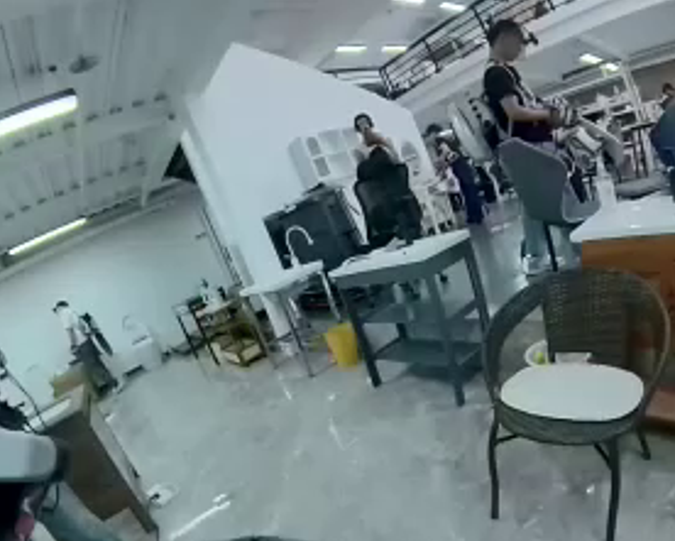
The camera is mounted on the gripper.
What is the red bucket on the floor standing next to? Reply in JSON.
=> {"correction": "The bucket is yellow, not red.", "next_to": "a grey table with shelves"}
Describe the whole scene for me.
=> This is a tilted view of a bright, open indoor workspace with a shiny pale floor and white walls. Furniture such as tables and chairs is spread around, and several people are standing or sitting in the background. An upper level with a dark railing can be seen at the top.
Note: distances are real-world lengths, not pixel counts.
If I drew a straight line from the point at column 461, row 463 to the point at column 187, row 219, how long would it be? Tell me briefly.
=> Looks like 503cm.
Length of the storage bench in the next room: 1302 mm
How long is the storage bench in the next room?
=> The storage bench in the next room is 1302 mm long.
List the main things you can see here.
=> There are several people, chairs, tables, a tap, a bin, a white partition wall, ceiling lights and an upper railing.
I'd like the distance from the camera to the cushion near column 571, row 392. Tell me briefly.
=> Close to 97cm.
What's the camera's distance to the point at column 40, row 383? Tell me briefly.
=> 381cm from the camera.
